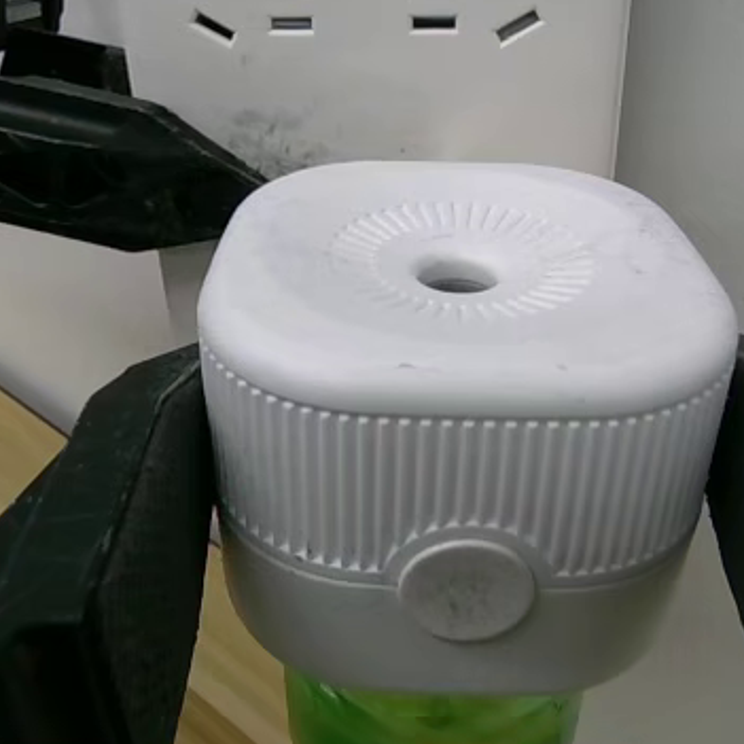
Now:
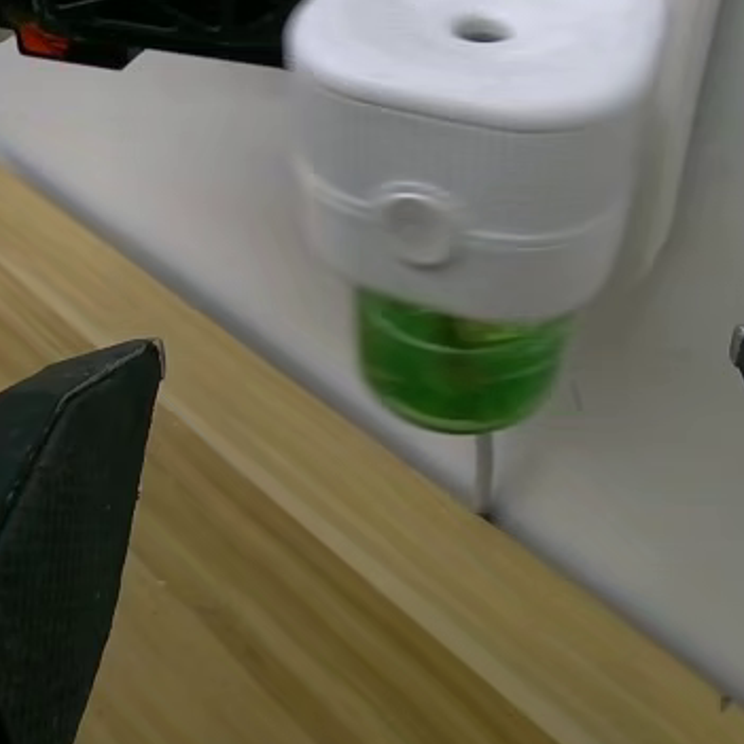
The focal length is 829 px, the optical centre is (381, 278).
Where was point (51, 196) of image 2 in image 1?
out of view
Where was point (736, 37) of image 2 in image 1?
hidden
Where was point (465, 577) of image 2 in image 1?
hidden
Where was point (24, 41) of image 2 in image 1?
moved
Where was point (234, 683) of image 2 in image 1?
out of view
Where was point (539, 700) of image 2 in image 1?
out of view
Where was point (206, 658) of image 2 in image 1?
out of view
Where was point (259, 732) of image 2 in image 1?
out of view
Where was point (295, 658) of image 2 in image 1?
out of view
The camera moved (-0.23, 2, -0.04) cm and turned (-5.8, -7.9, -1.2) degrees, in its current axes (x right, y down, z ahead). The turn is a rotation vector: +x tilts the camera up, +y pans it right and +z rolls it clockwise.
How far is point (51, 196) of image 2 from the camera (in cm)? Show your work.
Same point in image 1: out of view, so can't triangulate
Depth ≈ 56.2 cm
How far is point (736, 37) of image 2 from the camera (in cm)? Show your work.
Same point in image 1: hidden, so can't triangulate
Depth ≈ 17.1 cm
